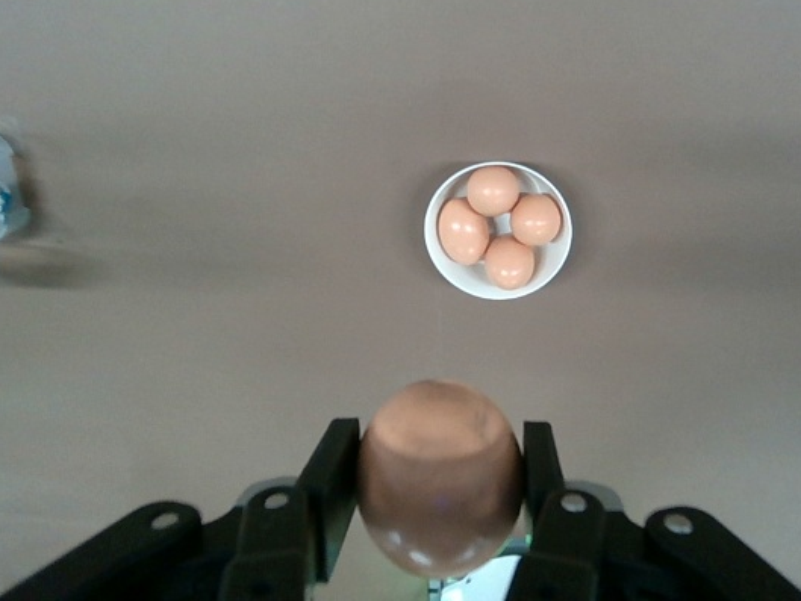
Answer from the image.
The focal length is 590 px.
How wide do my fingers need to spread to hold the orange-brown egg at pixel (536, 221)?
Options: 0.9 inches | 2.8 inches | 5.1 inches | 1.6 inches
1.6 inches
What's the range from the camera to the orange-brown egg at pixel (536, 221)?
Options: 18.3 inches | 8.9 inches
18.3 inches
